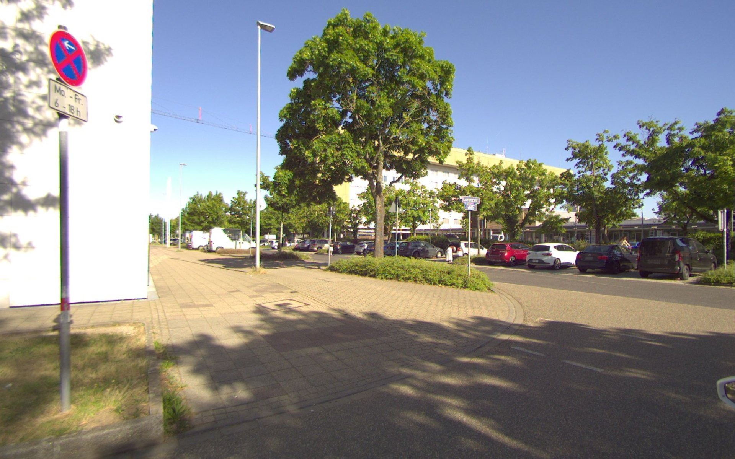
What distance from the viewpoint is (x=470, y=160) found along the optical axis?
90.1ft

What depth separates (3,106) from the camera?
7277mm

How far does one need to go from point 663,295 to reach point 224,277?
12177 mm

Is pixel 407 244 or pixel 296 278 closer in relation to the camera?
pixel 296 278

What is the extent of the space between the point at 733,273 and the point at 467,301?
12.4 m

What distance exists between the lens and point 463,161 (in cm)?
2644

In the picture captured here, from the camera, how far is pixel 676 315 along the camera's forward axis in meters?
7.44

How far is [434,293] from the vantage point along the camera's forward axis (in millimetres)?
9492

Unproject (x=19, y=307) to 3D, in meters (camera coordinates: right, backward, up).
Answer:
(-6.51, -7.00, -1.34)

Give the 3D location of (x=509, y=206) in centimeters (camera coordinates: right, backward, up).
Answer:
(1280, -3459, 228)

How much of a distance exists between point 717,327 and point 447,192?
20.3m

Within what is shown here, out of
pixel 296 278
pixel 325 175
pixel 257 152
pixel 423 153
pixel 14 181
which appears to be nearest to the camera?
pixel 14 181

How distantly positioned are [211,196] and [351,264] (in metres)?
48.6

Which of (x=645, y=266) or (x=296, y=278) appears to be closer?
(x=296, y=278)

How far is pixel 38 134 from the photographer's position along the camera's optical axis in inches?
297

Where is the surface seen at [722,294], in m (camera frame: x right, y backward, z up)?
(9.56, -10.24, -1.62)

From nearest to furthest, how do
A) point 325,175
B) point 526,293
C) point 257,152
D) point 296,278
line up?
point 526,293 < point 296,278 < point 257,152 < point 325,175

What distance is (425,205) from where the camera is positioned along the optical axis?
148ft

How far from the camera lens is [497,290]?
425 inches

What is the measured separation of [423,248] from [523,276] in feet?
57.8

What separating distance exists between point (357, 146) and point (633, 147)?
69.2 ft

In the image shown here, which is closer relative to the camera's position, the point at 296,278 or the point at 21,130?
the point at 21,130

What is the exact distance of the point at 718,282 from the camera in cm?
1396
